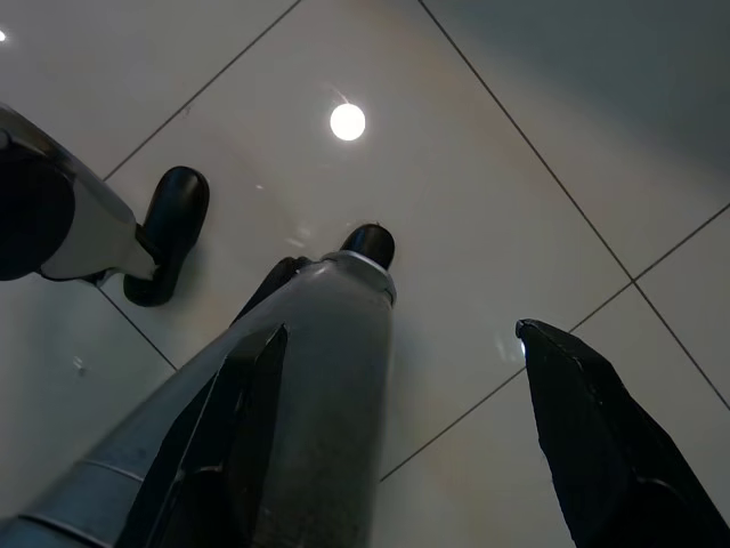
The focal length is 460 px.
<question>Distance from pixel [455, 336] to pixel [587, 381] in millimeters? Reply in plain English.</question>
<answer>Estimated: 534 millimetres.</answer>
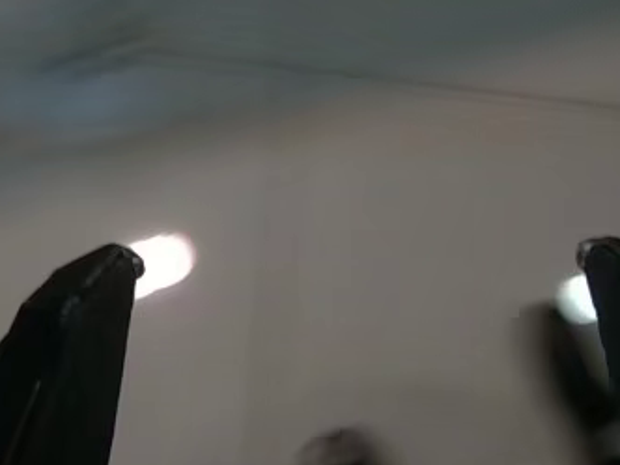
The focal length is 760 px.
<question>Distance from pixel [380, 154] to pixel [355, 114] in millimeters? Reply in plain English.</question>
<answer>Estimated: 52 millimetres.</answer>
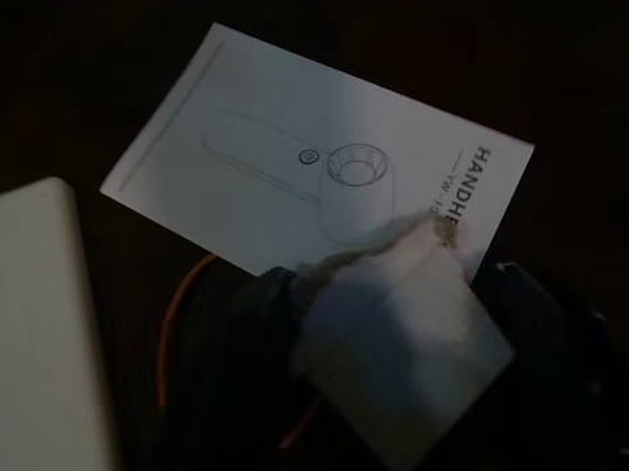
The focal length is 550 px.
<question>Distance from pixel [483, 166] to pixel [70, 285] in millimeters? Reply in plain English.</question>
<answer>Estimated: 94 millimetres.</answer>
